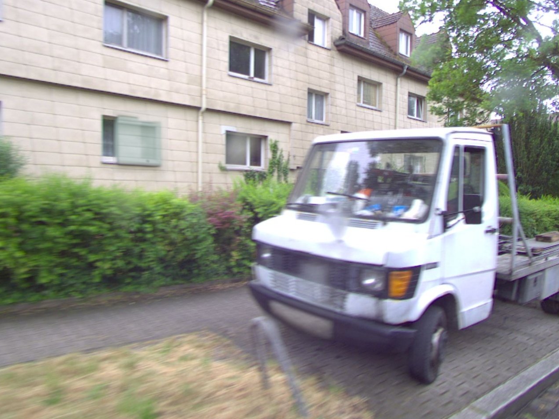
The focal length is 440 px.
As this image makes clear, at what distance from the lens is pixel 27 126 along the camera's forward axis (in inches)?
365

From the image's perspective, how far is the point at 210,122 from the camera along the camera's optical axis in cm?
1238

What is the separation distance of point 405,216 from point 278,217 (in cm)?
135

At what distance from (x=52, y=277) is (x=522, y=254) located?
18.0ft

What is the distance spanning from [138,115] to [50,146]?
2.24 meters

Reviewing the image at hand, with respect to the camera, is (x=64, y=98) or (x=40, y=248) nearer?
(x=40, y=248)

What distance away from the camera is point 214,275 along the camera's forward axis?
6692mm

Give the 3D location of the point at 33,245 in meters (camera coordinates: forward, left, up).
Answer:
(4.92, 2.77, -0.39)

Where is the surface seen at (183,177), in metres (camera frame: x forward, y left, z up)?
(11.91, 2.61, 0.83)

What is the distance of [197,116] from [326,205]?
880 cm

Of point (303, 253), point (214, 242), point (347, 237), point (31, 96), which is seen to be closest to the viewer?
point (347, 237)

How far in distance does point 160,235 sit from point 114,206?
2.57ft

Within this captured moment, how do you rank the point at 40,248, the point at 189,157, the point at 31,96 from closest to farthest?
the point at 40,248 → the point at 31,96 → the point at 189,157

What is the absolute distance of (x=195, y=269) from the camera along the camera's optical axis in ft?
21.2

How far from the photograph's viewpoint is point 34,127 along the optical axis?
938 centimetres

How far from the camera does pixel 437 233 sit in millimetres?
3460

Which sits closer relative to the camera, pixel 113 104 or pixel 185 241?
pixel 185 241

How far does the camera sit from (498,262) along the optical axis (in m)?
4.16

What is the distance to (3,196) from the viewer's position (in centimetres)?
465

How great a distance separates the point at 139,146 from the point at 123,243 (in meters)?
6.75

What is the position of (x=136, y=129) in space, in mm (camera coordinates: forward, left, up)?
(11458, 3735, 2036)

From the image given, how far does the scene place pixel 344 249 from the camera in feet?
11.5

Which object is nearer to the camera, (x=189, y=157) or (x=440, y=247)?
(x=440, y=247)
